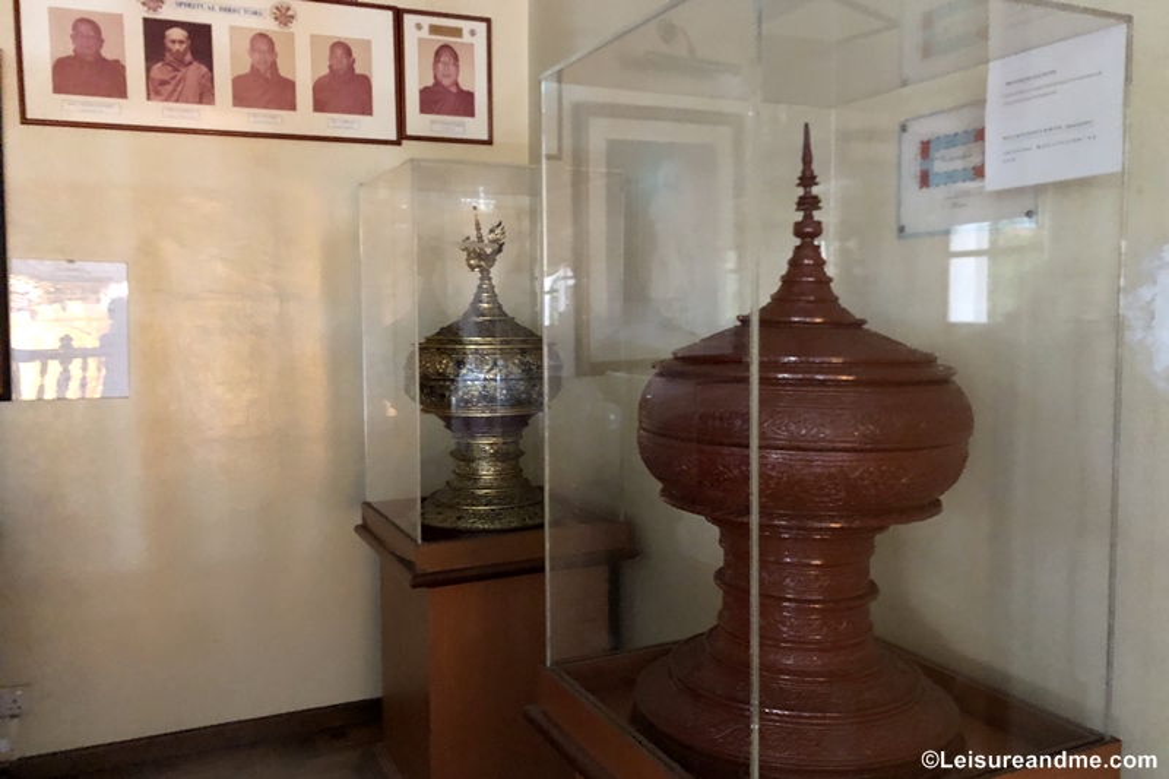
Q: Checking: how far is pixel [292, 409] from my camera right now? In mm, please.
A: 3345 mm
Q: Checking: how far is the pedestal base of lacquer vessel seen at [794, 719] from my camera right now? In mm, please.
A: 2051 mm
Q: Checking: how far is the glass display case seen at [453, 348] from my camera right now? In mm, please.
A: 2958 mm
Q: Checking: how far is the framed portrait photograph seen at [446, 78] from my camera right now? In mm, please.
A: 3438 mm
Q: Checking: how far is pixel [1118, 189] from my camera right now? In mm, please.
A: 2041 mm
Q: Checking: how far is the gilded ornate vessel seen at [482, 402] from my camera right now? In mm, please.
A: 2981 mm
